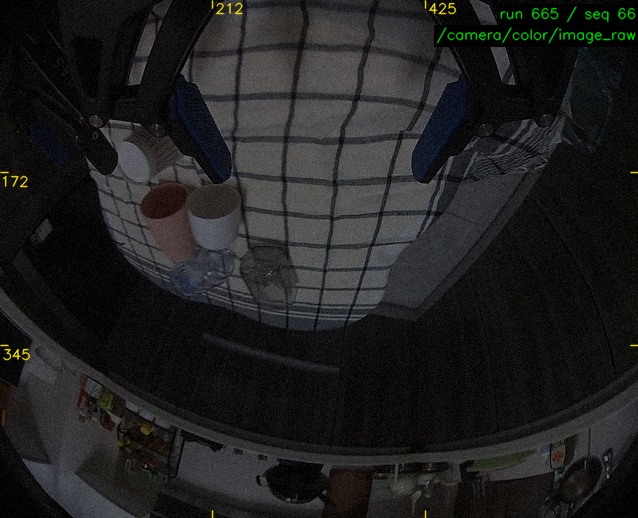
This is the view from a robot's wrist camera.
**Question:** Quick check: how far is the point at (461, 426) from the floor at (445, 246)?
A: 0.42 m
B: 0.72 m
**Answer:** B

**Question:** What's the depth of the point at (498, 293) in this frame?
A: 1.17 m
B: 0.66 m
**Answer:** B

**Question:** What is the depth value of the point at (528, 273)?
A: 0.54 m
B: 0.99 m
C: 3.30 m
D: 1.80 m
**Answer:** A

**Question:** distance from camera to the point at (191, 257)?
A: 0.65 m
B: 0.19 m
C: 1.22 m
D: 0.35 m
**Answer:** D

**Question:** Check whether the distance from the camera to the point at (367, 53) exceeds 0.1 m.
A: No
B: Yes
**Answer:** B

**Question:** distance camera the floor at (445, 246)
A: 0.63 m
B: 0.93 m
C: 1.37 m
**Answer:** B

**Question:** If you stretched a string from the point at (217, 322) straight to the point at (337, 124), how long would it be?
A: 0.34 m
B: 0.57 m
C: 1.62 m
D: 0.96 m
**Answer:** D

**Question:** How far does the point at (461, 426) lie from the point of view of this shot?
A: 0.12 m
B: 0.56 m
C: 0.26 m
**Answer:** B

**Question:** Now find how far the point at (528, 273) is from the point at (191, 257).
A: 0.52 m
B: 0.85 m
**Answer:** B

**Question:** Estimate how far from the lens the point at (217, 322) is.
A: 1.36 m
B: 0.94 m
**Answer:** B

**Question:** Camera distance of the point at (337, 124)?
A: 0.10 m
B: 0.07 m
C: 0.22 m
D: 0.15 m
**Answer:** C

